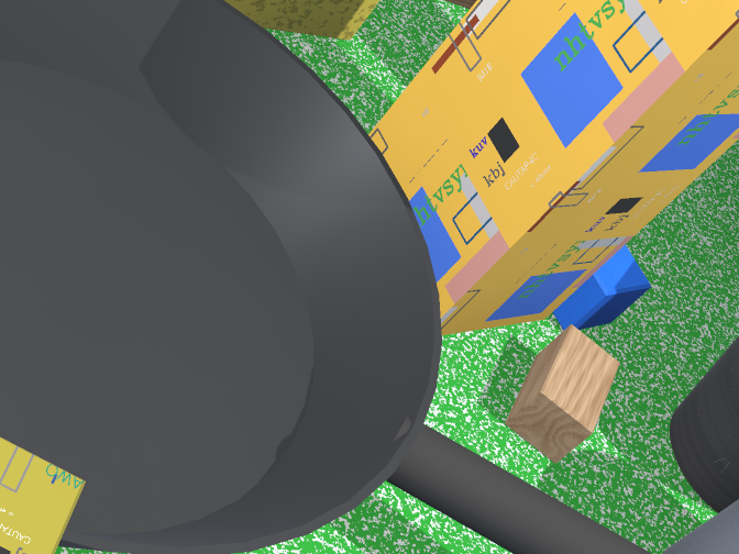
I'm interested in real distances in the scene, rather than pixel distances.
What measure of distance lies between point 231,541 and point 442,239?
174 mm

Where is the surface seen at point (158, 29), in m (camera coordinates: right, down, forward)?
(-0.077, -0.091, 0.532)

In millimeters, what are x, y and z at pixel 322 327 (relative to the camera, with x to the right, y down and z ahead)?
(-17, 18, 517)

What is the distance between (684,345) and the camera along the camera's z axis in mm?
639

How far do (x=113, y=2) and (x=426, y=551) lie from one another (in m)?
0.23

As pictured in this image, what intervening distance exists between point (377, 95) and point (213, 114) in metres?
0.11

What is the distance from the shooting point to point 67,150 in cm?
50.7

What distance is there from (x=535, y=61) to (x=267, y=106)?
10.4 cm

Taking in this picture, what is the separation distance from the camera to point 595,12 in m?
0.47

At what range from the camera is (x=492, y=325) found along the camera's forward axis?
0.57m

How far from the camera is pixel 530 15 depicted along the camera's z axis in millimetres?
496

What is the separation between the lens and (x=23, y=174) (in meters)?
0.49

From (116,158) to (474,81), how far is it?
13.1cm

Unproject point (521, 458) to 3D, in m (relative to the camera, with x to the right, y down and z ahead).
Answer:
(0.057, 0.068, 0.543)

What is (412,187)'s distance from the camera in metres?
0.55

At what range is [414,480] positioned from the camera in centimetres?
45.6

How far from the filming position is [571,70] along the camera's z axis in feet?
1.59
